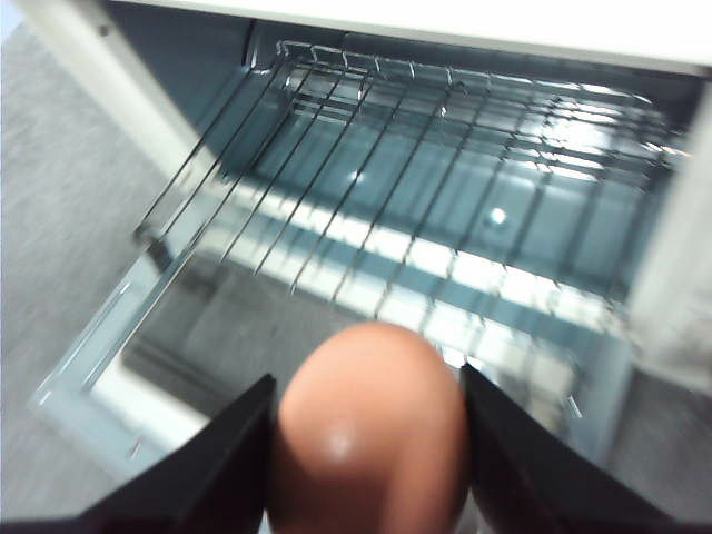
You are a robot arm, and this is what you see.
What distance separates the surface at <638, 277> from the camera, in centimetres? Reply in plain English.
The camera sees the surface at <638, 277> at a depth of 18.5 centimetres.
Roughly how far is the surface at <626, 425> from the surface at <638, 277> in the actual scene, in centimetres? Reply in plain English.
Measured in 3D, the distance from the surface at <626, 425> to the surface at <638, 277> is 10.2 centimetres.
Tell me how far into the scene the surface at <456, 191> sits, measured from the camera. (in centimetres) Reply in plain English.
From the lens, the surface at <456, 191> is about 32.8 centimetres away.
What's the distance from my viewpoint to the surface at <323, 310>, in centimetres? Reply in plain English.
The surface at <323, 310> appears at a camera distance of 32.2 centimetres.
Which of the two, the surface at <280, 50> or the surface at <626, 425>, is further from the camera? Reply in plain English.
Between the surface at <280, 50> and the surface at <626, 425>, the one lying at greater depth is the surface at <280, 50>.
